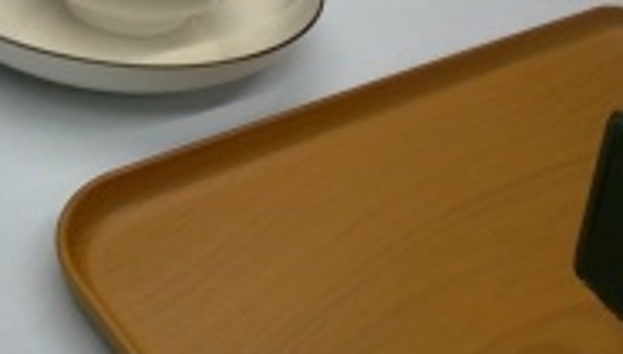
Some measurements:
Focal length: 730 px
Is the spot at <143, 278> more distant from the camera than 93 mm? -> Yes.
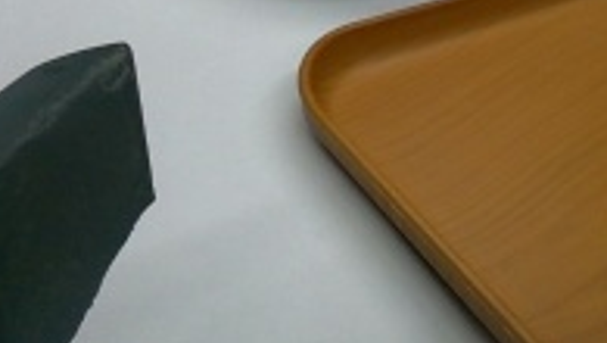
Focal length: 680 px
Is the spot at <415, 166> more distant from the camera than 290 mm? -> No.
